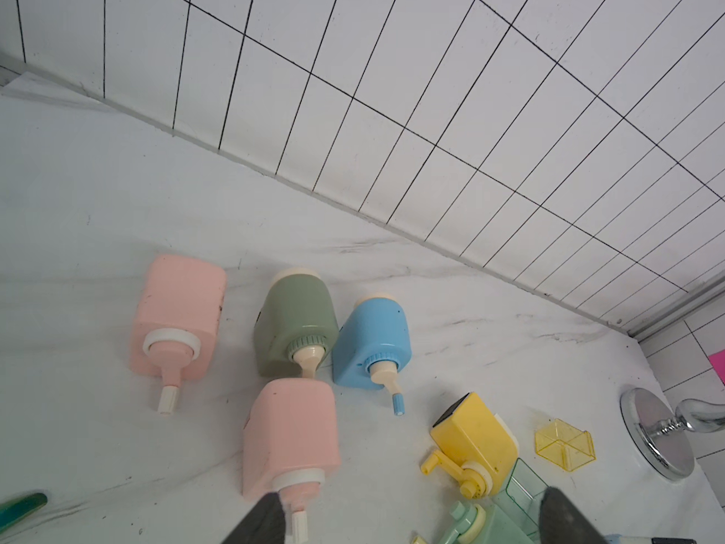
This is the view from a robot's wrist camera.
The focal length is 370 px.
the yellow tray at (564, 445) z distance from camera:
43.3 centimetres.
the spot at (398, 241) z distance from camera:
58.8 centimetres.
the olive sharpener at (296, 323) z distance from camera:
31.0 centimetres.
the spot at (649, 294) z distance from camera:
73.5 centimetres.
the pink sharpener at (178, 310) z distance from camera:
27.5 centimetres.
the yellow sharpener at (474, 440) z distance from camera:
36.3 centimetres.
